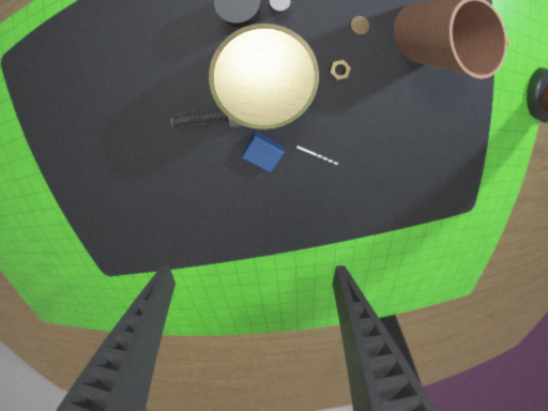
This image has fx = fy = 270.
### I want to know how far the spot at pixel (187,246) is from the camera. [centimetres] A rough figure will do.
38 cm

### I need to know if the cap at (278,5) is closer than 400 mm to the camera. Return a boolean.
True

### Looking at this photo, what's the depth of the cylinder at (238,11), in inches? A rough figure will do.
7 in

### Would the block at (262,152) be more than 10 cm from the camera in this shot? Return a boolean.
True

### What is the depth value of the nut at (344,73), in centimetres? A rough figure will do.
26 cm

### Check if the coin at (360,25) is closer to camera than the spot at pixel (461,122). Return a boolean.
True

